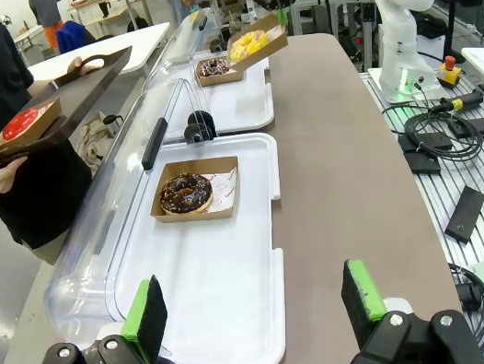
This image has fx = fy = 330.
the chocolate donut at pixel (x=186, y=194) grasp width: 9.1 centimeters.
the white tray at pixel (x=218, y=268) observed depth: 47.7 centimeters.
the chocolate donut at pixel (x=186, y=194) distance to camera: 56.7 centimeters.
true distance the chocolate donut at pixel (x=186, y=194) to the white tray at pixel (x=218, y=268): 14.8 centimeters.
